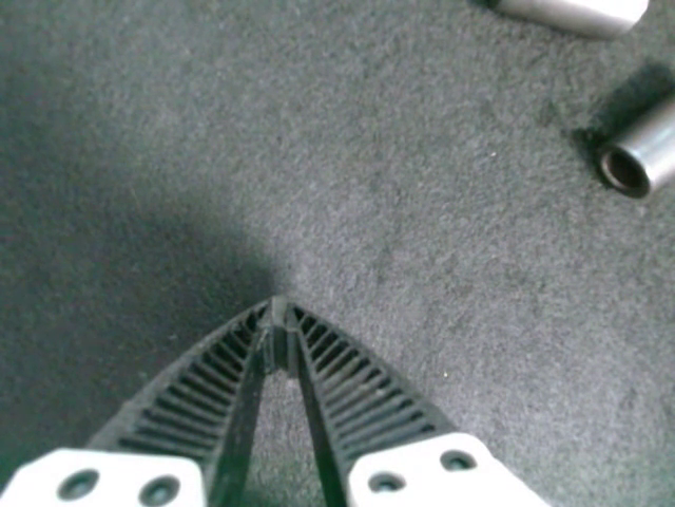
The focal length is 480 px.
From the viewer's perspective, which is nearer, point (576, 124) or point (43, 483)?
point (43, 483)

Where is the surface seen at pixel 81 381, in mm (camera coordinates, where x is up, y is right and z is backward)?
(-43, -78, -154)

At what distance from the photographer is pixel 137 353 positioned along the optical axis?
0.154m

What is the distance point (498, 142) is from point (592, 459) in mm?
107

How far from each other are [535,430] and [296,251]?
0.096 meters

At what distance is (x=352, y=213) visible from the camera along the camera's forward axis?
6.10 inches

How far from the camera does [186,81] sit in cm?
15.3

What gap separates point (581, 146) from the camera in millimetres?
155

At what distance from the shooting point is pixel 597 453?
6.12 inches

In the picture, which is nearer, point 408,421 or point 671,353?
point 408,421

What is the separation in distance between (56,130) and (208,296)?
0.232 feet

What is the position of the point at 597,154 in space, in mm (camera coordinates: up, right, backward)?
(29, 87, -154)

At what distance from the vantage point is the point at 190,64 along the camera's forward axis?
15.3 cm

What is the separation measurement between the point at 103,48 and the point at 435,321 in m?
0.137

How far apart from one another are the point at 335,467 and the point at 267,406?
8.0 centimetres

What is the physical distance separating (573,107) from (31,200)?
17.6 cm

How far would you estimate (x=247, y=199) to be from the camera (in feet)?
0.506

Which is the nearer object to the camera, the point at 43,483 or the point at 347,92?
the point at 43,483

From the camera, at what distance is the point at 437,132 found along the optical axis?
0.155 m

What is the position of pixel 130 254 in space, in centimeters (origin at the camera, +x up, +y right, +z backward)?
(-0.2, -6.3, -15.4)

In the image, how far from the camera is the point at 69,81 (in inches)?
5.99
